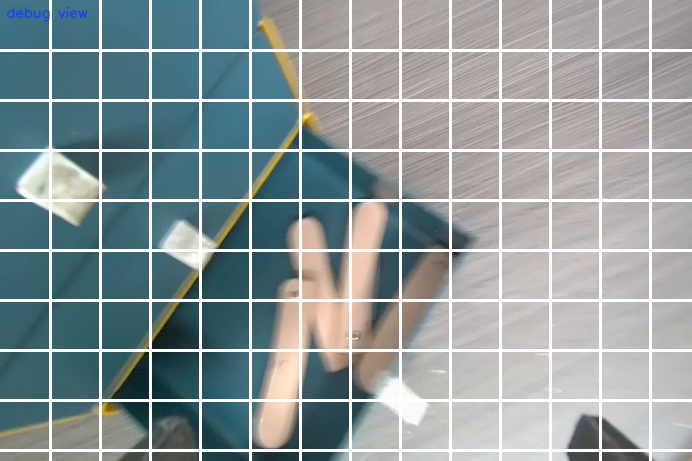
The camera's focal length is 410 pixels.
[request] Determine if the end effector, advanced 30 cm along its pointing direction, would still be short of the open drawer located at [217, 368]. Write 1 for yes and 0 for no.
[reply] 0
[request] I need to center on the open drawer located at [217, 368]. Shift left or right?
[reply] left
